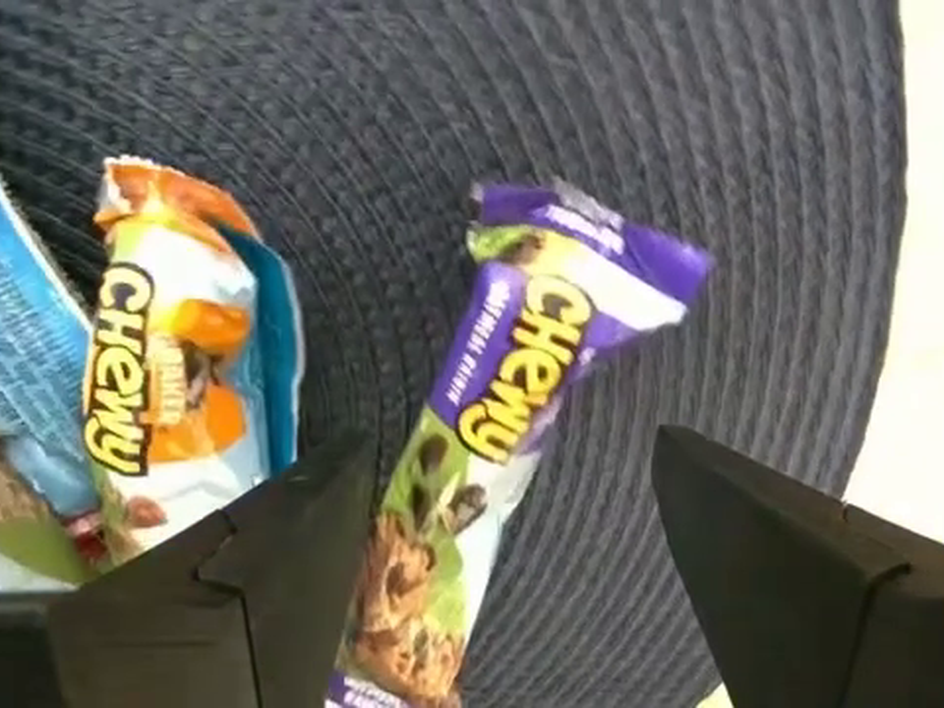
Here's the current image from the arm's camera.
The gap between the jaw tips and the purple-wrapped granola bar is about 0.032 metres.
